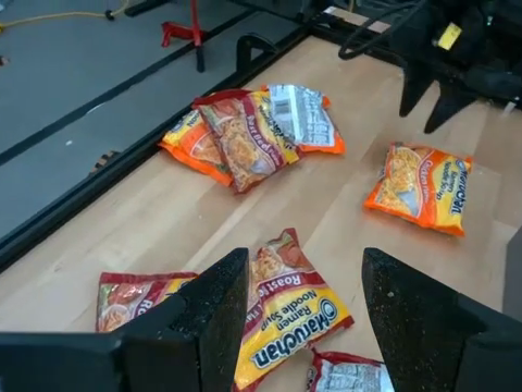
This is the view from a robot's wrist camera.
If the orange packet at x=421, y=187 were slid straight up to the top edge of the photo, would it still be in the left half? No
If the picture were flipped upside down, would the orange packet at x=421, y=187 be above the dark red packet at x=285, y=310? No
